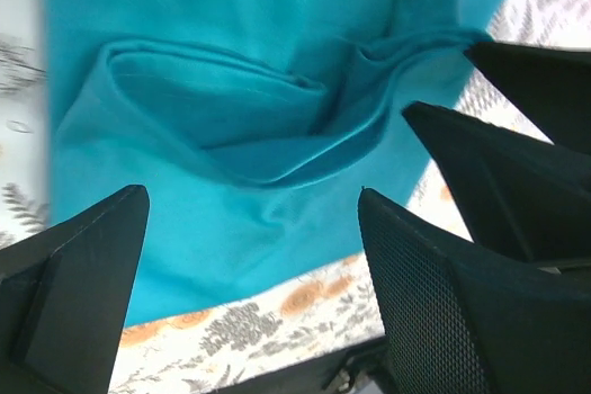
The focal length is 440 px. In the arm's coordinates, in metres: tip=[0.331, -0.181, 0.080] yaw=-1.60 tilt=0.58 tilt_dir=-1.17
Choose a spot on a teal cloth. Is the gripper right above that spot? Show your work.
Teal cloth: at (248, 23)
Spot straight below the gripper: (183, 118)
Error right in the image: about 0.031 m
Error up in the image: about 0.036 m
Image right, in the arm's axes = (cos(yaw), sin(yaw)) = (cos(-1.60), sin(-1.60)) = (-0.029, -1.000)
Image up, in the arm's axes = (-sin(yaw), cos(yaw)) = (1.000, -0.029)
Move = error right * image right + error up * image up = 0.031 * (-0.029, -1.000) + 0.036 * (1.000, -0.029) = (0.035, -0.032) m
New position = tip + move = (0.331, -0.181) + (0.035, -0.032) = (0.366, -0.213) m
Length of the move = sqrt(0.035^2 + (-0.032)^2) = 0.047 m
Lined up (within 0.02 m)? 0.047 >= 0.02, so no
